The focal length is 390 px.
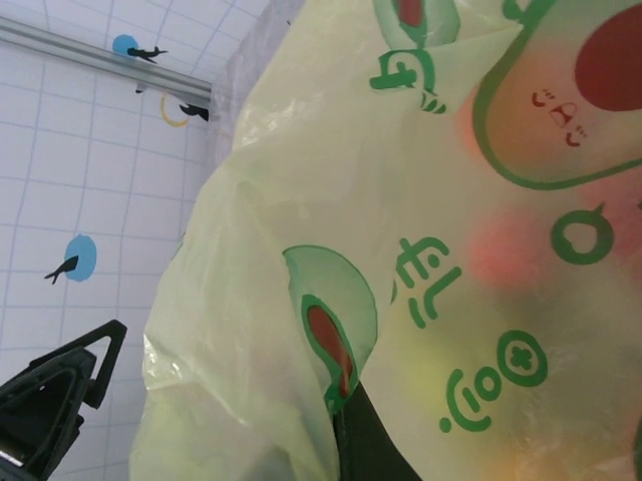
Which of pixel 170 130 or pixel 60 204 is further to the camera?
pixel 170 130

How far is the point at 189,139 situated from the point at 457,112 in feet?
2.374

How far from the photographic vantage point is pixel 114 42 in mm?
703

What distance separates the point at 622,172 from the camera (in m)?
0.168

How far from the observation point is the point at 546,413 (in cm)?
17.9

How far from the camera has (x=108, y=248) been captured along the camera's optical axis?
2.386 feet

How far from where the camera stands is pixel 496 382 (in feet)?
0.643

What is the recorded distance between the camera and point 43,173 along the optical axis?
2.240 ft

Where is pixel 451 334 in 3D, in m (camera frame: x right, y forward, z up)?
(0.069, 0.212, -0.050)

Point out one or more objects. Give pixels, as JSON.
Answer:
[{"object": "bag film", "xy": [302, 200]}]

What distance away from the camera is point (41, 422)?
0.839 ft

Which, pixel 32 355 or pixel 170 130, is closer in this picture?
pixel 32 355

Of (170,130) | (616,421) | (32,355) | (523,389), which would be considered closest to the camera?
(616,421)

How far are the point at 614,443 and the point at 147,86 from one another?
88.0 cm

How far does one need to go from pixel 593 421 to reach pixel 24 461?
1.051ft

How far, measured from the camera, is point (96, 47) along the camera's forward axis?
0.716 metres

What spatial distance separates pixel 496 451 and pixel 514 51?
0.202 metres

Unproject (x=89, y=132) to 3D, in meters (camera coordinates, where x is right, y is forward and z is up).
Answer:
(-0.439, 0.726, 0.203)
